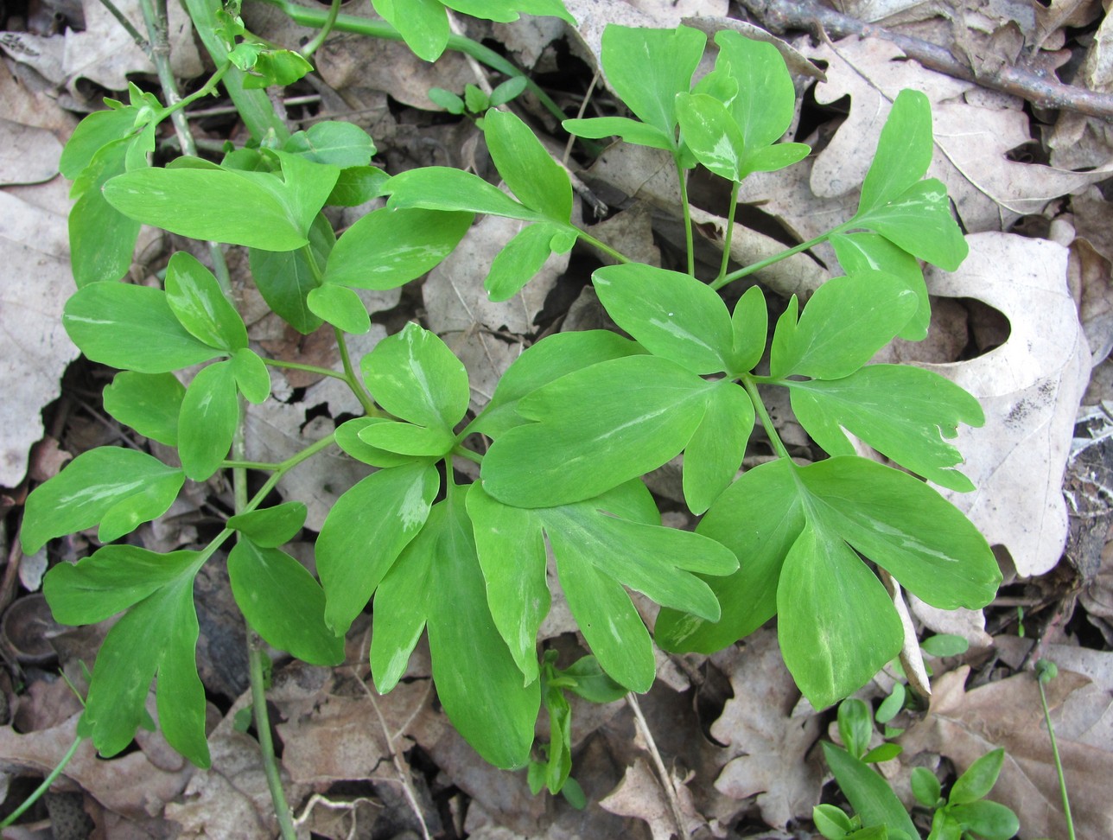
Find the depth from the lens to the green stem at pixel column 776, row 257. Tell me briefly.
Maybe 13.5 centimetres.

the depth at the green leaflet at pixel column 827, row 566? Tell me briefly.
Depth: 11.8 centimetres.

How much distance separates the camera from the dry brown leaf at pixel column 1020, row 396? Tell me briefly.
The depth is 15.4 centimetres.

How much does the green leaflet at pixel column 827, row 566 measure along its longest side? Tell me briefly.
Best guess, 4.4 centimetres.

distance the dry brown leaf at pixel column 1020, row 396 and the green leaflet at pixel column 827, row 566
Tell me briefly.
Straight line: 6.2 centimetres.

